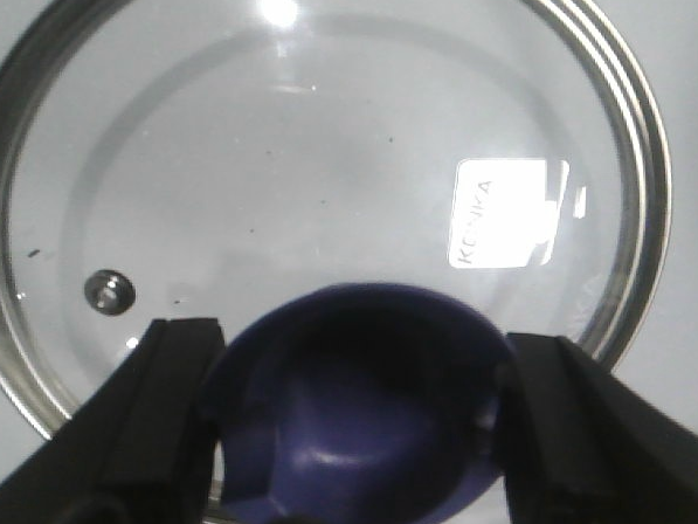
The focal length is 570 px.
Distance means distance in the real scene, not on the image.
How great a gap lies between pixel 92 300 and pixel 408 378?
10.5cm

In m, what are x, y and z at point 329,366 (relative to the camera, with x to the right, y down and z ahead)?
(-0.004, 0.020, 0.110)

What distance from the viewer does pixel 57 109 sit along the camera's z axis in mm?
147

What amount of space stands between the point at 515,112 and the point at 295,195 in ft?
0.218

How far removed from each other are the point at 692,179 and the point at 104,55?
17.2 centimetres

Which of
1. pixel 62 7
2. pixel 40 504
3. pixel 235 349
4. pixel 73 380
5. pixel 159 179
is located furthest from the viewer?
pixel 73 380

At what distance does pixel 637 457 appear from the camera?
0.259 feet

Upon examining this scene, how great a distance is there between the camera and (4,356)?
0.157 m

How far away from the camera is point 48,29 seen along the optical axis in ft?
0.452

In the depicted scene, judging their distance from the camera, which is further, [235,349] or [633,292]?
[633,292]

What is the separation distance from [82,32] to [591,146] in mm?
140

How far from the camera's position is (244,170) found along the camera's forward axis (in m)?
0.160

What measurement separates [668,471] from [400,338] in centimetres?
4.7

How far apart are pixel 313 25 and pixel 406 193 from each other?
53 mm

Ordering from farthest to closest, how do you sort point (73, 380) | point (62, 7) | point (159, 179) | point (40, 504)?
point (73, 380), point (159, 179), point (62, 7), point (40, 504)

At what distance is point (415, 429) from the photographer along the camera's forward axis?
0.112 meters

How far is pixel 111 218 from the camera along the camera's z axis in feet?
0.529

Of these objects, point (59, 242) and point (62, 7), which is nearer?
point (62, 7)

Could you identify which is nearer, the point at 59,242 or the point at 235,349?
the point at 235,349

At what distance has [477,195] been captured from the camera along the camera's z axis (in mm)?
171

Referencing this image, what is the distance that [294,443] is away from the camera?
4.35 inches

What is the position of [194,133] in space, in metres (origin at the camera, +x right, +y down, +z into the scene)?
(-0.041, -0.034, 0.154)

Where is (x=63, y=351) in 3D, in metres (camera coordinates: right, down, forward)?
(-0.085, 0.026, 0.175)
